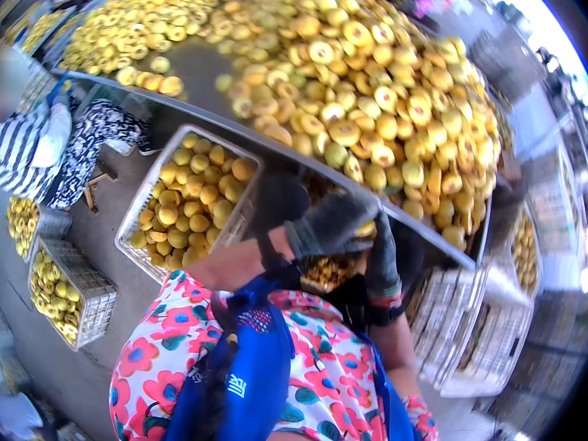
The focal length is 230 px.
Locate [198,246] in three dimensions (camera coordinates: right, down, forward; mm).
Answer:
(-325, 91, 726)

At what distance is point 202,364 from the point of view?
17.5cm

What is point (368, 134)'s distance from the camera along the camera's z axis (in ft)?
1.813

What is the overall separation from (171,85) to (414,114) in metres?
0.700

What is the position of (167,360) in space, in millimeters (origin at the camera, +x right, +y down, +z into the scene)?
(-113, 132, 156)

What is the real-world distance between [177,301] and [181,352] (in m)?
0.088

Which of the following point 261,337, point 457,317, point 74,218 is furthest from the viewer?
point 74,218

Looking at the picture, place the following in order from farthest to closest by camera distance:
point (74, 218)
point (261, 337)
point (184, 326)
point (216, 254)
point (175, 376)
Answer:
point (74, 218) > point (216, 254) > point (261, 337) > point (184, 326) > point (175, 376)

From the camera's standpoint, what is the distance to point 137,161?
93.3 centimetres

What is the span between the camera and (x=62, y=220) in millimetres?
766

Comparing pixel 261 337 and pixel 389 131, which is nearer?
pixel 261 337

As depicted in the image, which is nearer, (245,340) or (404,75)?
(245,340)

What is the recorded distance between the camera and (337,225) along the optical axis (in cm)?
32.8

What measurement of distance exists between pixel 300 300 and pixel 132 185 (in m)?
1.042

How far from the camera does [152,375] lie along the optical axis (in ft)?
0.430

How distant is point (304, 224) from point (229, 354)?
9.00 inches

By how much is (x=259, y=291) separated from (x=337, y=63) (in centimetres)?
65.3

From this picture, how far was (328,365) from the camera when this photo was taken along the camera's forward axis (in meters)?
0.240

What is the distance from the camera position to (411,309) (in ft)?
2.221

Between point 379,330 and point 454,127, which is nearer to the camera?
point 379,330

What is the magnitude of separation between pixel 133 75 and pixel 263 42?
0.444m

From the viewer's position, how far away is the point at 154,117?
960 mm

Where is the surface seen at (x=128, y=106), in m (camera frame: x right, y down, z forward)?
(-0.824, -0.588, 0.811)
